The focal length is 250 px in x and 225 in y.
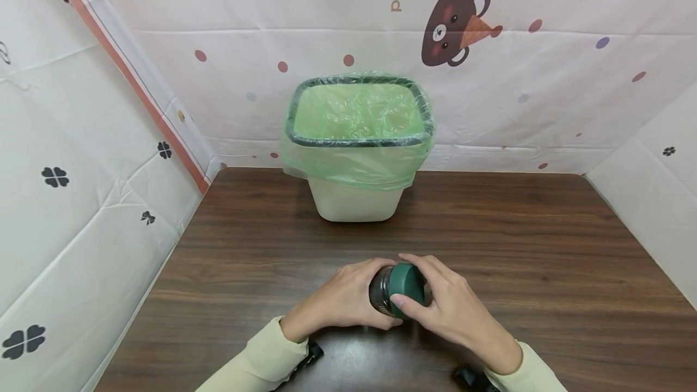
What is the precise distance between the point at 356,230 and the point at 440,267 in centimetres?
23.8

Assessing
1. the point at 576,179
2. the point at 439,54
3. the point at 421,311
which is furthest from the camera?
the point at 576,179

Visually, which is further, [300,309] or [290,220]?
[290,220]

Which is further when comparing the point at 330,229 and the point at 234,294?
the point at 330,229

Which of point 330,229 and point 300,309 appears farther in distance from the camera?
point 330,229

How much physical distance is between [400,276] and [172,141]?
0.54 metres

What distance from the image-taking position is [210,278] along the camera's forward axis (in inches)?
19.59

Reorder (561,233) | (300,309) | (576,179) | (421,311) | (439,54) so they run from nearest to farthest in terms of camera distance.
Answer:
(421,311)
(300,309)
(439,54)
(561,233)
(576,179)

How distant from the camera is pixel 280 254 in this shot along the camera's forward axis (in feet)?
1.75

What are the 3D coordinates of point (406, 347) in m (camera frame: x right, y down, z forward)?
(0.096, 0.278, 0.411)

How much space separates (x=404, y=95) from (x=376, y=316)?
416 mm

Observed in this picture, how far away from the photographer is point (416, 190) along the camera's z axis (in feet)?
2.07

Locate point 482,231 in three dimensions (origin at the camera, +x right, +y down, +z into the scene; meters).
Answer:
(0.298, 0.091, 0.556)

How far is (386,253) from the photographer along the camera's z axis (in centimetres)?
52.9

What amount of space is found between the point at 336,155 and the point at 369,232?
26.3cm

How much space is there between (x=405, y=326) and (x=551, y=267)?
12.74 inches

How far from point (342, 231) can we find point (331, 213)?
56mm

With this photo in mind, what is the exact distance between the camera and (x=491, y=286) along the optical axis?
18.79 inches

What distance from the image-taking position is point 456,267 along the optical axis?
19.79 inches

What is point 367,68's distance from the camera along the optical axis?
0.47 m

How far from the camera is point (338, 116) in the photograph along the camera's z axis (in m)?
0.51

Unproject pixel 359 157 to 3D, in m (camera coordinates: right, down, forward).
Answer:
(0.017, -0.058, 0.366)

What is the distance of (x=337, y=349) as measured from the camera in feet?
1.36
